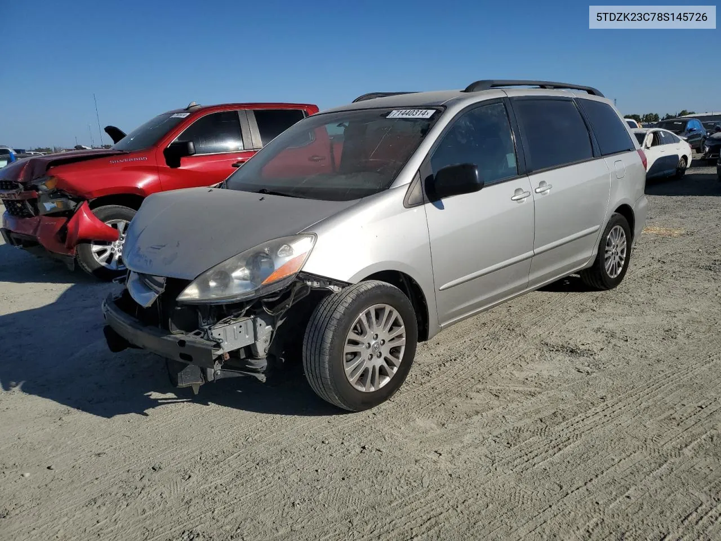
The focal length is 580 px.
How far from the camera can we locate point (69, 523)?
2.56 m

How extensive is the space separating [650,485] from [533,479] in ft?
1.69

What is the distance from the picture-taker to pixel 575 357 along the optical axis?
413cm

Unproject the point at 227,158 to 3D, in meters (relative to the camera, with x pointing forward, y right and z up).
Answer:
(7.40, -1.70, 1.43)

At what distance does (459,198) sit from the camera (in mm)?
3824

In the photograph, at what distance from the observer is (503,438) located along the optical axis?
3104 mm

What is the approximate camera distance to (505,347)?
4.36 metres

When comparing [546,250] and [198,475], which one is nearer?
[198,475]

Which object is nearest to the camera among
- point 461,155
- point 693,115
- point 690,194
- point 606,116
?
point 461,155

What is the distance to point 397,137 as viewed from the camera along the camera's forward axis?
396cm

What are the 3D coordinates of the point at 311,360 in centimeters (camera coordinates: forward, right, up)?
(314, -26, -49)

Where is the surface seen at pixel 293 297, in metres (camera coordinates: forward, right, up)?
(3.13, -0.36, -0.14)

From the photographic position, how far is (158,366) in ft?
13.8

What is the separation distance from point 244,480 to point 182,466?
1.22 ft

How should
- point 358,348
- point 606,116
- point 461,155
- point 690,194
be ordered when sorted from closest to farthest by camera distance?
point 358,348, point 461,155, point 606,116, point 690,194

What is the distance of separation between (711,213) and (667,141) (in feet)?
18.5

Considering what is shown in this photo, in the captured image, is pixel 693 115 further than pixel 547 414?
Yes

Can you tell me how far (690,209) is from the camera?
34.1ft

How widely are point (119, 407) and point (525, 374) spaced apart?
264 cm

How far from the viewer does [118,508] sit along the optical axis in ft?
8.70

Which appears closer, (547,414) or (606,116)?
(547,414)

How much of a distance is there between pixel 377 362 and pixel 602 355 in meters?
1.80

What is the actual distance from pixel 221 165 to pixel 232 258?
453cm
